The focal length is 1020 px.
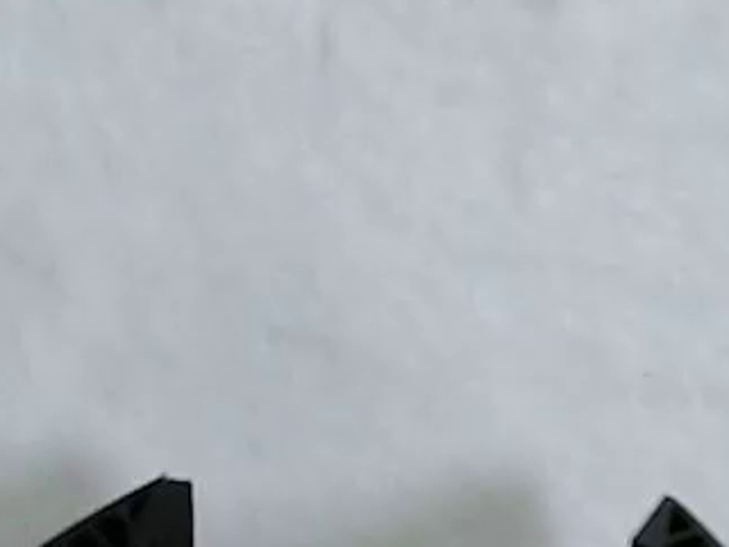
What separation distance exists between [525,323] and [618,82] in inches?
1.45

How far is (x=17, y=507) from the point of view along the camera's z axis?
0.142m

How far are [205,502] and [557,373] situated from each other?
0.171ft

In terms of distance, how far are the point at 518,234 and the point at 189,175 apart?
4.8cm

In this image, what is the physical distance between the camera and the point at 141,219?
15.1 cm

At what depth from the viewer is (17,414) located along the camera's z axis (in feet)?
0.475

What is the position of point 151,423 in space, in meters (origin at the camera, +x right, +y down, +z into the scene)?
(-0.031, 0.021, 0.144)

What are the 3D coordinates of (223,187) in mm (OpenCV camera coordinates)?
(-21, -13, 152)

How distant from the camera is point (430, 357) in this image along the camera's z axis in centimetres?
14.5

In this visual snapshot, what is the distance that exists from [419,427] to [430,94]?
49 mm

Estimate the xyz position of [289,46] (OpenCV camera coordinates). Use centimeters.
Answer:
(-1.1, -3.4, 15.6)

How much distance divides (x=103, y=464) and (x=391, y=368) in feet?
0.143

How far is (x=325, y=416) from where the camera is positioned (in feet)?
0.472

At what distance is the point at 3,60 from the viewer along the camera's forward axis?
0.157m

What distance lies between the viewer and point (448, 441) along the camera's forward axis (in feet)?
0.467

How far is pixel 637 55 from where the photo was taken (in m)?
0.154

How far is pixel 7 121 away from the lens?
0.155m
